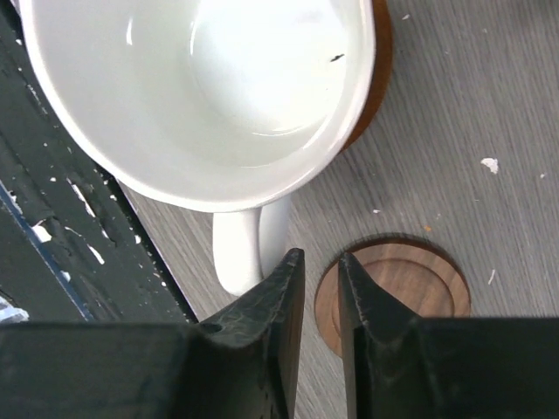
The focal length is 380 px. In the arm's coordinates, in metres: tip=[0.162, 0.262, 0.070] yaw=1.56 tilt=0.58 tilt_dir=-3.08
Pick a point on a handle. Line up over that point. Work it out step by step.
Handle: at (251, 230)
Spot straight below the gripper: (327, 215)
Gap right in the image ≈ -0.020 m
Gap up in the image ≈ 0.020 m (measured in the arm's xy plane; from this camera angle, the point appears below the landing spot)
Image right, in the arm's axes = (cos(yaw), sin(yaw)) = (cos(1.56), sin(1.56)) = (0.011, 1.000)
Image up, in the arm's axes = (-sin(yaw), cos(yaw)) = (-1.000, 0.011)
Move = gap right × image right + gap up × image up = -0.020 × (0.011, 1.000) + 0.020 × (-1.000, 0.011) = (-0.020, -0.020) m
New position = tip + move = (0.162, 0.262) + (-0.020, -0.020) = (0.142, 0.242) m
Length of the move = √((-0.020)² + (-0.020)²) = 0.028 m
Lined up before the move (within 0.02 m)? 0.028 ≥ 0.02, so no
